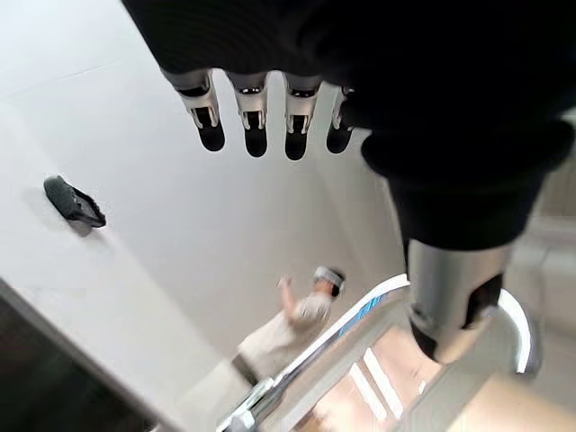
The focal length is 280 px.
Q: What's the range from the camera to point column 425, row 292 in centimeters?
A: 6.9
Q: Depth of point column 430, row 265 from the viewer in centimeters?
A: 6.4
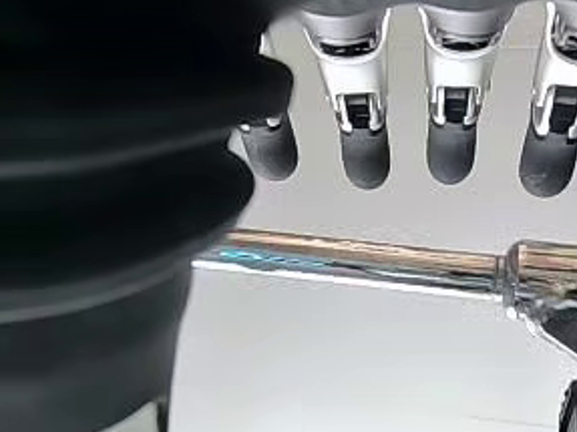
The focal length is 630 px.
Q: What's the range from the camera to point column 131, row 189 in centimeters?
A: 6.1
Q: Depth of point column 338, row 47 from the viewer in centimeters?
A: 14.7
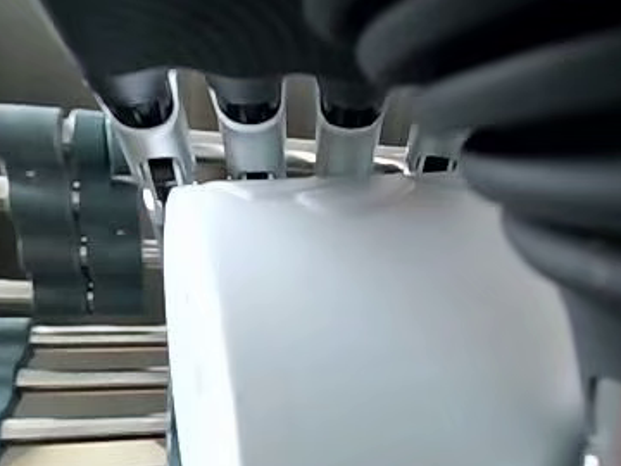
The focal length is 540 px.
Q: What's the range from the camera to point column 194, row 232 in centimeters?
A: 9.7
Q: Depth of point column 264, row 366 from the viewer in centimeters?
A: 8.3
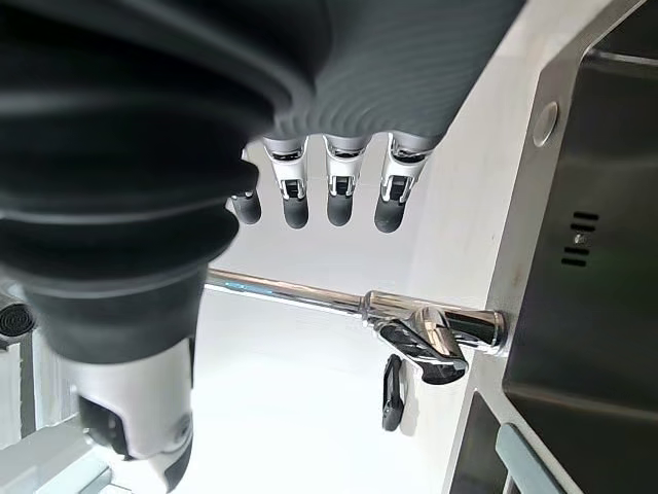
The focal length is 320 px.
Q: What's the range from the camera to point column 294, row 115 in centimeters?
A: 8.2
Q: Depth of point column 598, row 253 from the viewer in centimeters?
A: 27.1
